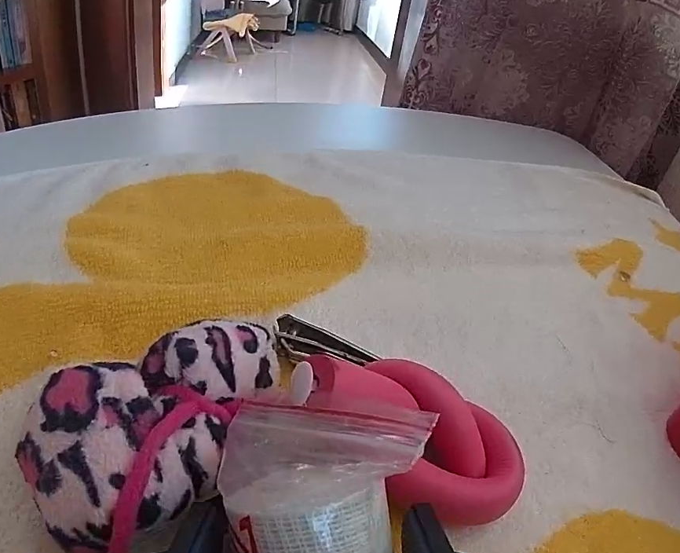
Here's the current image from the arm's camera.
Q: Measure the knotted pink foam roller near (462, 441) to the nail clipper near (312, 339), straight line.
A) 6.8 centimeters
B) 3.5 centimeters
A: A)
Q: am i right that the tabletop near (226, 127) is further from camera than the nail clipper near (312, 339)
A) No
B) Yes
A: B)
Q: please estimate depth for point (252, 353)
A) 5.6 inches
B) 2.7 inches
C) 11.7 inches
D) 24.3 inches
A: A)
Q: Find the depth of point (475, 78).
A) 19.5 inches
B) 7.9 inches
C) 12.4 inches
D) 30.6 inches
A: A)
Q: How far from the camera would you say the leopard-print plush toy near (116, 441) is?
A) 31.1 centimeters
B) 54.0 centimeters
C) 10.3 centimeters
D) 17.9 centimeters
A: C)
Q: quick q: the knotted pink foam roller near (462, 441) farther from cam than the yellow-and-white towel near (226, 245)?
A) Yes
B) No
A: B)
